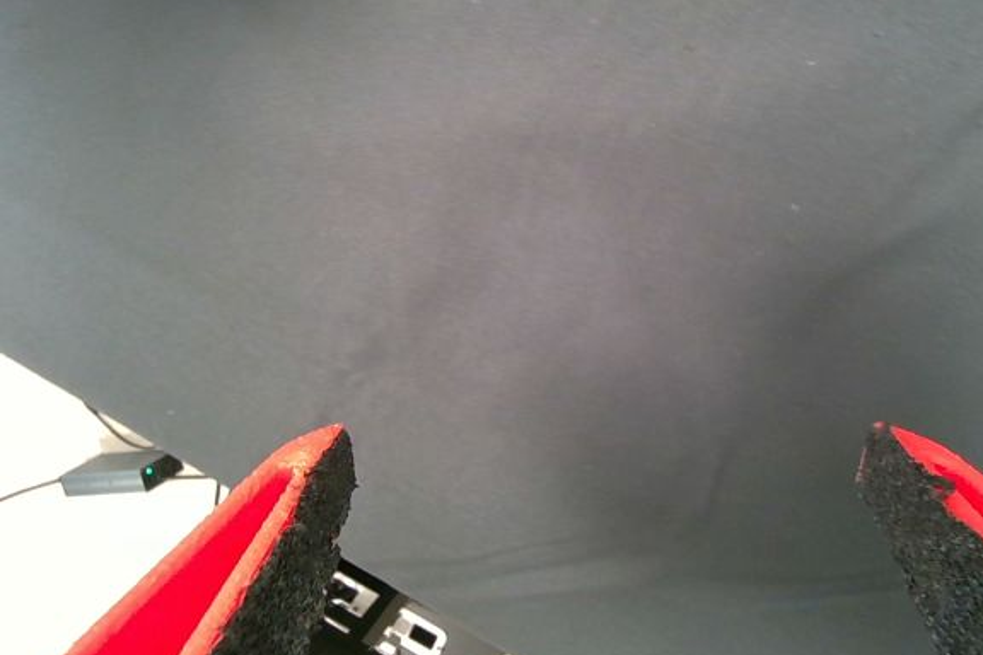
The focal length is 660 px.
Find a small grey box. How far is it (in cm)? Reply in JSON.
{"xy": [116, 475], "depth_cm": 138.7}
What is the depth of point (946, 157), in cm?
15.8
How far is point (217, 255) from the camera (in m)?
0.207
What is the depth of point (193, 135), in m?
0.200
